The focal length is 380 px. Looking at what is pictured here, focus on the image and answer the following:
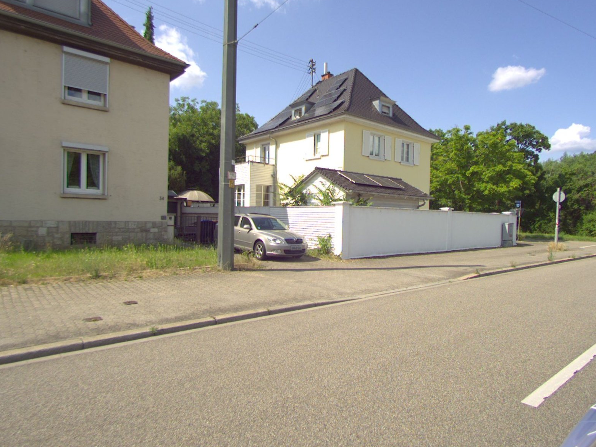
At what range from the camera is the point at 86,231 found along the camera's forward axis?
13.2 metres

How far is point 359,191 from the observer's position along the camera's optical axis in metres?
14.8

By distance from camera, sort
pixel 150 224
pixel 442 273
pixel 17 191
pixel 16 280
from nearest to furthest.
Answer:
1. pixel 16 280
2. pixel 442 273
3. pixel 17 191
4. pixel 150 224

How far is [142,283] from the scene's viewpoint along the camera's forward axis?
7.89 metres

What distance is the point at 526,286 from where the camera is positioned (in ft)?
29.8

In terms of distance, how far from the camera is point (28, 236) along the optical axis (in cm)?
1210

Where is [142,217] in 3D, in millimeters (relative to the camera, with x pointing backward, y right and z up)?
(-14454, -5929, 213)

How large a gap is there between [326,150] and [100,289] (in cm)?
1694

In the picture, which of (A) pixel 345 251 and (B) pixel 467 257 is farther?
(B) pixel 467 257

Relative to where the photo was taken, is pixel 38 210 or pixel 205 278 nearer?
pixel 205 278

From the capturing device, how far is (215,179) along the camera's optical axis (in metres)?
38.1

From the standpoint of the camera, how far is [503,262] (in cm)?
1371

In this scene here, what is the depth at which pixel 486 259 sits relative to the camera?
14464mm

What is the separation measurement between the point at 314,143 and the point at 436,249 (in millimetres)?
9906

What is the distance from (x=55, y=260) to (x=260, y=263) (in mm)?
5214

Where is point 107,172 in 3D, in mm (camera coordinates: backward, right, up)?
(-13578, -6818, 1747)

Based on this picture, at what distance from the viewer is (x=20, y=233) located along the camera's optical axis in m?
12.0

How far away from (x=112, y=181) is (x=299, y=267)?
7728mm

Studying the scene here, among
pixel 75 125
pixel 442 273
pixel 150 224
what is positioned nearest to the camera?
pixel 442 273

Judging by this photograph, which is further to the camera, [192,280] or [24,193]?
[24,193]

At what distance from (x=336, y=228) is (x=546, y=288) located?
6.75m

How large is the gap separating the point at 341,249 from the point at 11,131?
11213 mm

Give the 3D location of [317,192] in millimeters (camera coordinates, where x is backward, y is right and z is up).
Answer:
(-16261, 845, 1298)
